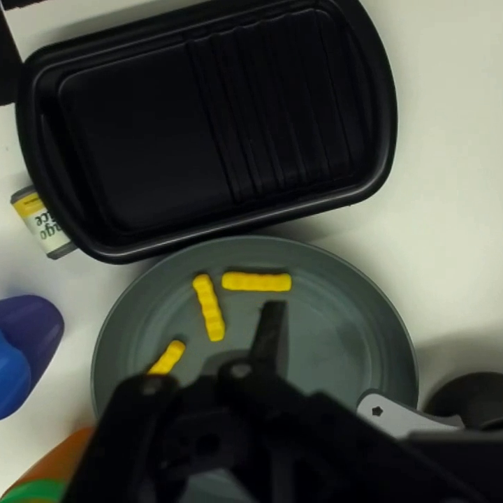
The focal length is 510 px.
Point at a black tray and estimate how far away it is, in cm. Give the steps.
Location: (142, 153)
Opposite edges: (26, 169), (391, 73)
Apparent size = √((391 − 26)² + (169 − 73)²) = 377 px
Actual size ≈ 26.2 cm
Distance = focal length × actual size ÷ apparent size = 510 × 26.2 ÷ 377 = 35.4 cm
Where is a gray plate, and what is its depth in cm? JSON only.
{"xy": [326, 332], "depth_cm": 42.3}
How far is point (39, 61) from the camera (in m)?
0.345
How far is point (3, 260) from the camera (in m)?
0.408
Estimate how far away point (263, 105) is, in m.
0.378
